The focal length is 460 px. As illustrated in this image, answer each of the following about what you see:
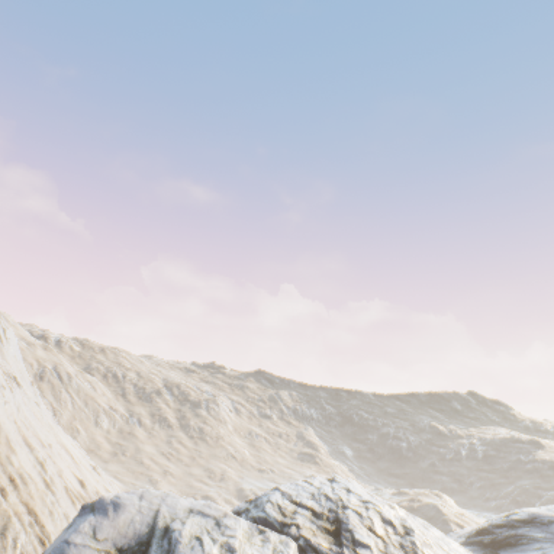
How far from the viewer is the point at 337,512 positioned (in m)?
27.5

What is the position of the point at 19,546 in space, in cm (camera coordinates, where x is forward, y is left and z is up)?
(3033, 1420, -1477)

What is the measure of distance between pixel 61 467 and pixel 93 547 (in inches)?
1052

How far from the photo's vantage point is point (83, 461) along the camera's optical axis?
52.8 metres

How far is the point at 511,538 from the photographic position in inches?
1386

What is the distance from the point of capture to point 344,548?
951 inches

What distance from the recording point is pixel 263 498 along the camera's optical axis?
2797 centimetres

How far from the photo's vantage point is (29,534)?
31572mm

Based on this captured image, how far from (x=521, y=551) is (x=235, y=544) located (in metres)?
24.1

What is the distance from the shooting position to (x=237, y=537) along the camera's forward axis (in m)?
20.6

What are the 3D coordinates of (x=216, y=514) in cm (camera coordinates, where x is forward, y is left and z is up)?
(2261, 239, -1020)

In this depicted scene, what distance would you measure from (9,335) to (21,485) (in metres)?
48.3

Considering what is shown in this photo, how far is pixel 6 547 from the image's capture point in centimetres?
2973

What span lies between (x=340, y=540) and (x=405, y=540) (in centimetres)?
443

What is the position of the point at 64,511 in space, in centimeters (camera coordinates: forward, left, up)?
(3639, 1426, -1568)

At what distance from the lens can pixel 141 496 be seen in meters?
22.6
